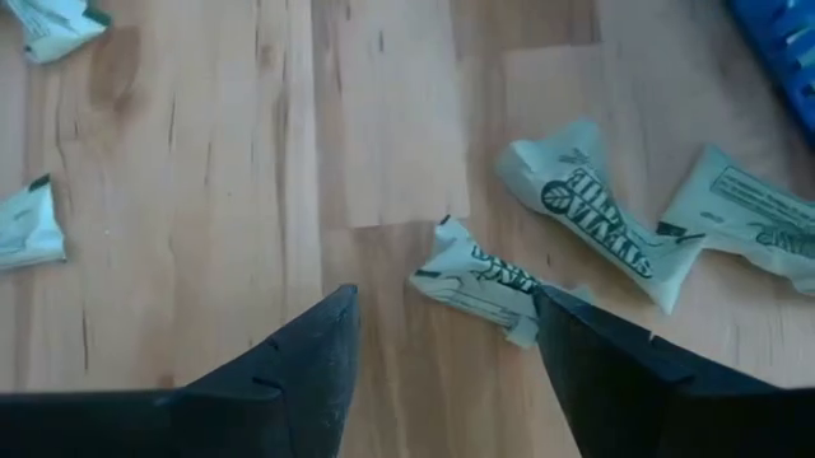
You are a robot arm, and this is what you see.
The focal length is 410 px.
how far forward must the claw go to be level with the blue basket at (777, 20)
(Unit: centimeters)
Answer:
About 2.6 centimeters
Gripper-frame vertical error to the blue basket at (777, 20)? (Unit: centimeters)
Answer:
Up: 7.0 centimeters
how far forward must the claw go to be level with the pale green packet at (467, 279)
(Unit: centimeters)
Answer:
About 0.5 centimeters
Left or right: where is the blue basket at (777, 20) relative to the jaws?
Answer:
Right
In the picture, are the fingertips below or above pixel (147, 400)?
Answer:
Above
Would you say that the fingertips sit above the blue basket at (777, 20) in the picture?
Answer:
No
